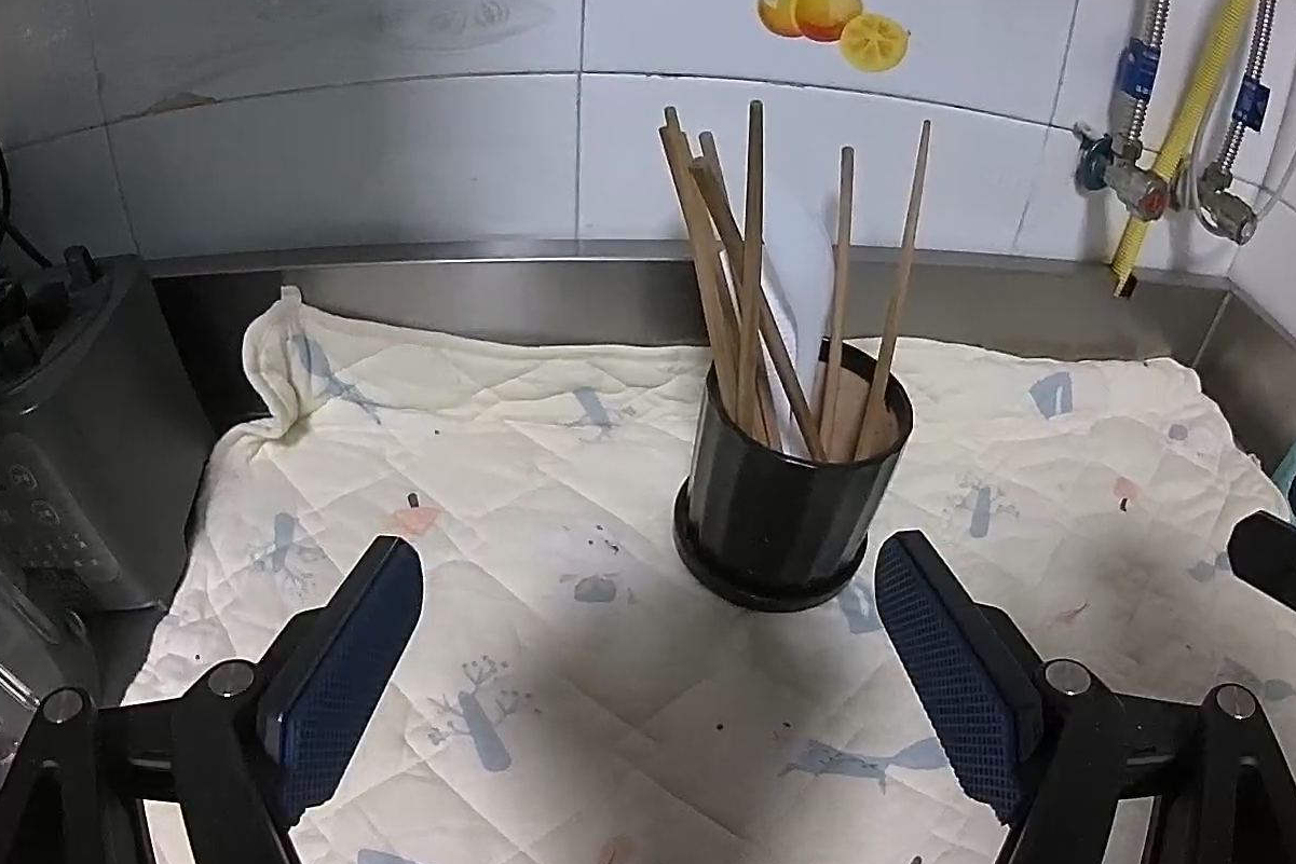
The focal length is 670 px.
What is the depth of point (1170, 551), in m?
0.37
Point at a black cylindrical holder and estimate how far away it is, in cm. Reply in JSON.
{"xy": [765, 525], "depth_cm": 31.4}
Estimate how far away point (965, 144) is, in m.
0.41
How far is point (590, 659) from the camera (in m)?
0.32
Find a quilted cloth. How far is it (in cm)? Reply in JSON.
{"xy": [616, 784], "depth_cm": 26.2}
